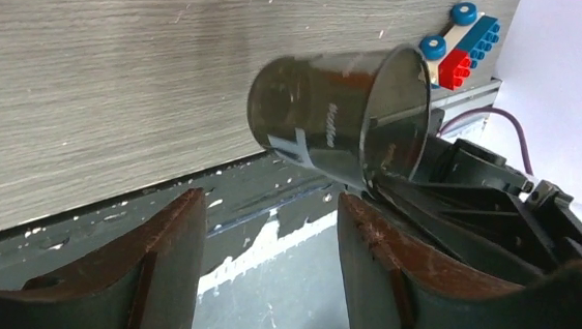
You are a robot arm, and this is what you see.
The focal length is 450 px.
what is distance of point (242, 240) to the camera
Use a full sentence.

The estimated depth of point (242, 240) from the camera is 42.2 centimetres.

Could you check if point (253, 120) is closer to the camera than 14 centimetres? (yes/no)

no

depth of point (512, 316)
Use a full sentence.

Measured from the camera, point (512, 316) is 4.6 centimetres away.

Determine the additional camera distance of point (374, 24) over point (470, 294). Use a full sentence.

Point (374, 24) is farther from the camera than point (470, 294) by 35.8 centimetres.

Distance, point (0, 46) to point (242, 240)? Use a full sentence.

The estimated distance from point (242, 240) to point (0, 46) is 26.7 centimetres.

